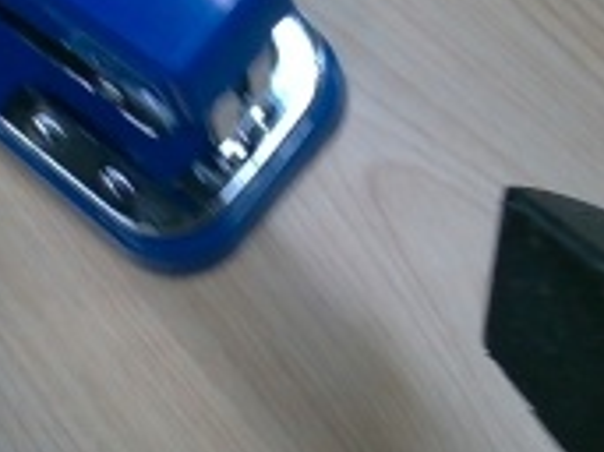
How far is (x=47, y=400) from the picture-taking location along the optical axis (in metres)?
0.142

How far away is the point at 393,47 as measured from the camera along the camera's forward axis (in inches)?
6.41

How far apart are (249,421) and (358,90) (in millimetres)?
70

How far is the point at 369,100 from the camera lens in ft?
0.524

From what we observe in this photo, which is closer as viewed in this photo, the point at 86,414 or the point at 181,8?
the point at 181,8

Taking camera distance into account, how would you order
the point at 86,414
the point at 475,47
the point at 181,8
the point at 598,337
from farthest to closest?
the point at 475,47, the point at 86,414, the point at 181,8, the point at 598,337

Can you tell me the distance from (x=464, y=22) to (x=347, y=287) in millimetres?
61

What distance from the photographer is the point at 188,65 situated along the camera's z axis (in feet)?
0.387

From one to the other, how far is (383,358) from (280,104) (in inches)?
2.06

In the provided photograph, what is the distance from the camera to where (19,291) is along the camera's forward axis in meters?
0.147

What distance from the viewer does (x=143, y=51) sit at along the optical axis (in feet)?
0.389

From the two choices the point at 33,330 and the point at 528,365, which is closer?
the point at 528,365

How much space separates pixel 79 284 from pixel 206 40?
5.8 cm

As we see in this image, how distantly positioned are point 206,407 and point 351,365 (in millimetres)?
28

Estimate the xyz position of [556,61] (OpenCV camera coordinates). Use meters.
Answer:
(0.050, -0.033, 0.163)

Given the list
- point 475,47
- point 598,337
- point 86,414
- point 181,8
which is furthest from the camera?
point 475,47

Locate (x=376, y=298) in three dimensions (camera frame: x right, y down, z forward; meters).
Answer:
(0.013, 0.014, 0.150)

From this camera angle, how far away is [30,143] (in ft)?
0.484

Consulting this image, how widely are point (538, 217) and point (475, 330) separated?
0.196 feet

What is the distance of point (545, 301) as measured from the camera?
0.092 m

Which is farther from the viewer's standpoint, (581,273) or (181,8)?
(181,8)

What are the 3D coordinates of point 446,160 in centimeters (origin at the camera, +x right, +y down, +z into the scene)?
(2.8, -1.3, 15.7)

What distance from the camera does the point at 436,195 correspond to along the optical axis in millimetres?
155
